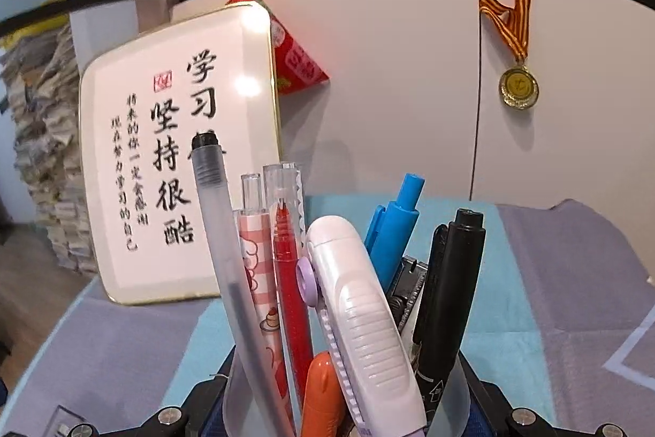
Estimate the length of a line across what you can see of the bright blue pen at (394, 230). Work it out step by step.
Real size ≈ 1.3 cm
Edges: (371, 222), (410, 237)
Size in pixels = √((410 − 371)² + (237 − 222)²) = 42 px
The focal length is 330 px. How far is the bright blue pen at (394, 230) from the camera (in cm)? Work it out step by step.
Distance from the camera = focal length × real size ÷ size in pixels = 330 × 1.3 ÷ 42 = 10.2 cm
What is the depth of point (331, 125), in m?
0.502
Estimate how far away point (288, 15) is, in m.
0.388
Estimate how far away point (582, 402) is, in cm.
15.4
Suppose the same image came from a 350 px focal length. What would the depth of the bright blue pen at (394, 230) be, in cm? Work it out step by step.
Distance from the camera = focal length × real size ÷ size in pixels = 350 × 1.3 ÷ 42 = 10.8 cm
